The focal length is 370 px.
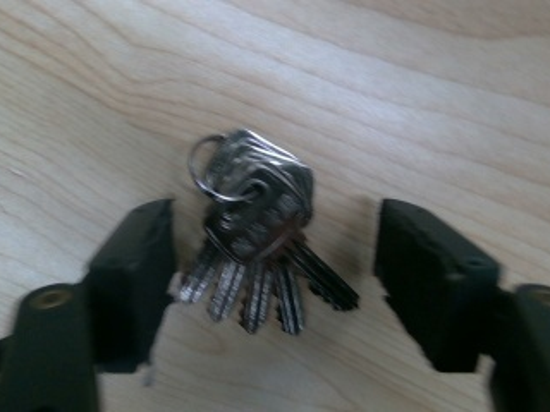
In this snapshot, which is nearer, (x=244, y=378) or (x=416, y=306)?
(x=416, y=306)

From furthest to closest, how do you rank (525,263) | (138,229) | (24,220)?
(525,263) → (24,220) → (138,229)

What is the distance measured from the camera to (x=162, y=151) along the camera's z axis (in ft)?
0.325

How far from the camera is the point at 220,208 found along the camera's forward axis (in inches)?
3.92

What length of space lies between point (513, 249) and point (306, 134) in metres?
0.073

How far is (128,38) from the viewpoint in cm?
9.3

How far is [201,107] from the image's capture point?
0.098 meters

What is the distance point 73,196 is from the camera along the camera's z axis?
0.322ft

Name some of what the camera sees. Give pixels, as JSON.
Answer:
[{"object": "steel ring", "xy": [203, 186]}]

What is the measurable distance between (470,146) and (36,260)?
0.127 meters

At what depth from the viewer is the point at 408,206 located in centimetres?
8.9

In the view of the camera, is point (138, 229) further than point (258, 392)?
No

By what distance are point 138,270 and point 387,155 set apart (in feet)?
0.246

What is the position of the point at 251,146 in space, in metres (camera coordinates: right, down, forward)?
(-0.006, -0.016, 0.100)

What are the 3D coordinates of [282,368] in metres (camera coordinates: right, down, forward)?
(0.002, 0.050, 0.116)

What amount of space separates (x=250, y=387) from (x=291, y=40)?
0.334 ft

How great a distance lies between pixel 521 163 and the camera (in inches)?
4.47

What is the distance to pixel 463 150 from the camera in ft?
0.362
